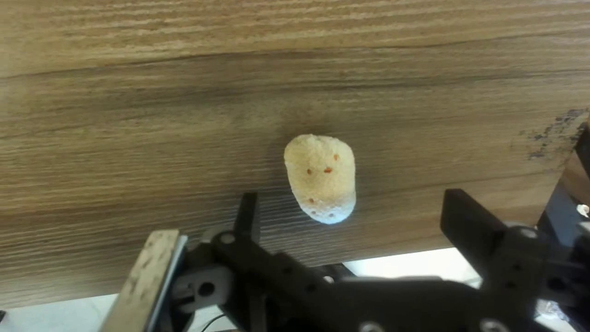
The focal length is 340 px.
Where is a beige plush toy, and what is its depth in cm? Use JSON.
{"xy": [318, 155], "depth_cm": 17.7}
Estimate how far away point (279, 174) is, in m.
0.208
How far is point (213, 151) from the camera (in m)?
0.192
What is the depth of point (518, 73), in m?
0.201
